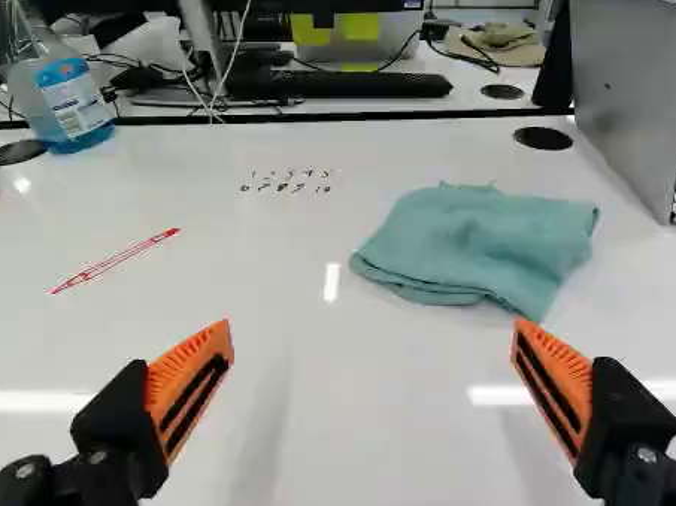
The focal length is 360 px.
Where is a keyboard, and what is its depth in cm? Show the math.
Position in the image: (266, 84)
Endpoints: (226, 85), (451, 85)
Size in the image = 451 - 226 = 225 px
True size ≈ 43.1 cm
Depth = focal length · true size / size in the image = 360 · 43.1 / 225 = 69.0 cm
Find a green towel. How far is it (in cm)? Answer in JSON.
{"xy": [454, 244], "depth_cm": 32.3}
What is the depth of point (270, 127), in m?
0.603
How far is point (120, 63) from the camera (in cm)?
72.7
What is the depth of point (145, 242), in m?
0.365
